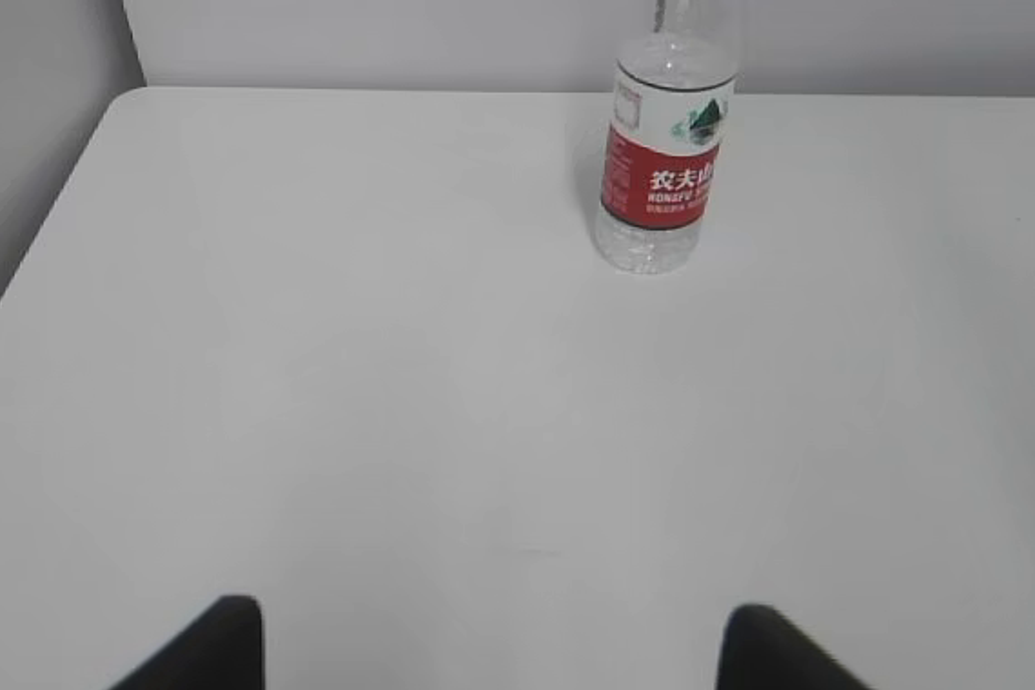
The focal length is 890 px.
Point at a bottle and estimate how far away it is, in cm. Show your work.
Position in the image: (678, 71)
Opposite edges: (610, 125), (720, 141)
Size in the image = √((720 − 610)² + (141 − 125)²) = 111 px
Physical size ≈ 5.9 cm
Distance = focal length × physical size / size in the image = 890 × 5.9 / 111 = 47.3 cm
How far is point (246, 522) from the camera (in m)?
0.419
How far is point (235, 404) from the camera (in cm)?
47.3
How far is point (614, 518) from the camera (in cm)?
42.2
